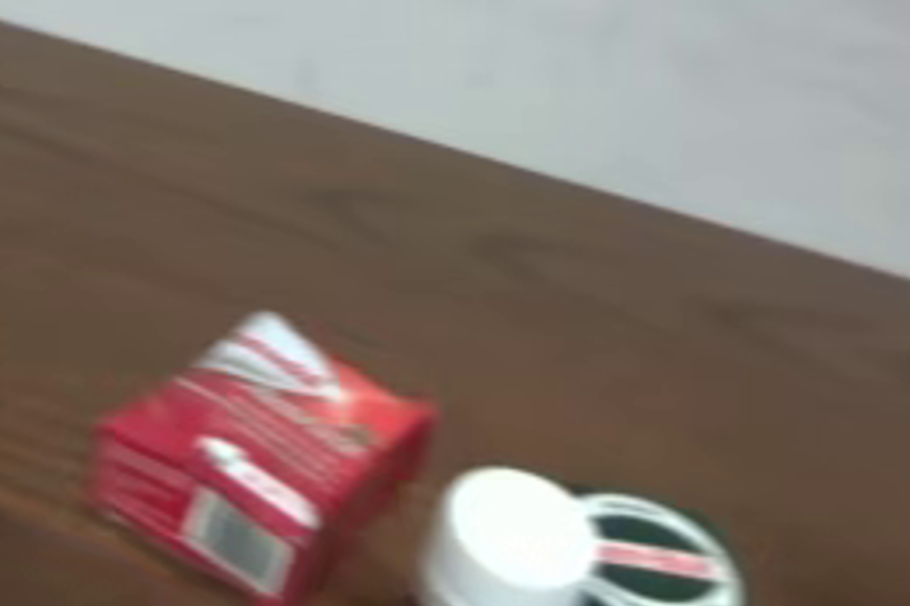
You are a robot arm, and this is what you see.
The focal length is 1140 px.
The 3D distance between the red box at <257, 457> and the white cap at <505, 569> comes to thirteen centimetres.
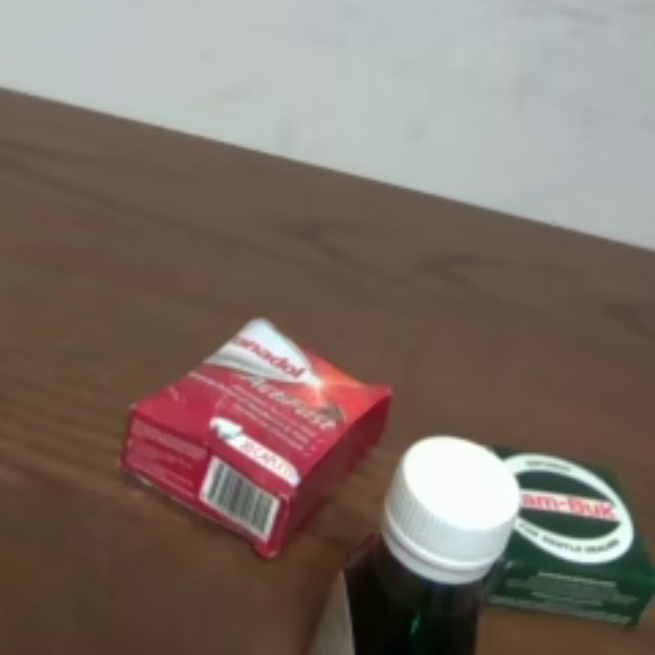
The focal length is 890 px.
The 3D distance between the white cap at <457, 489> and the red box at <249, 435> comes to thirteen centimetres.
